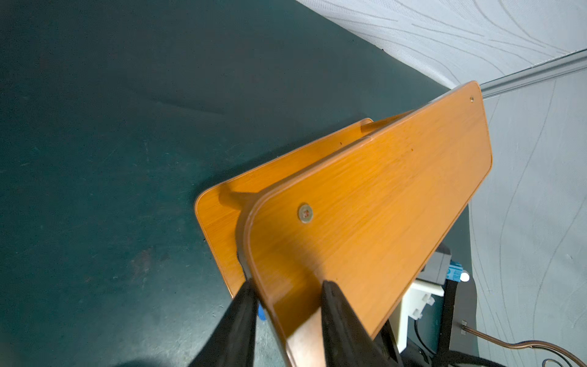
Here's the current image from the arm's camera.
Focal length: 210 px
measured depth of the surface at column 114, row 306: 16.3 cm
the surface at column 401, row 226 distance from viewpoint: 12.9 cm
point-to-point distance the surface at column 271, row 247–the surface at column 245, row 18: 25.3 cm
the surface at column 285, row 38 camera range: 26.3 cm
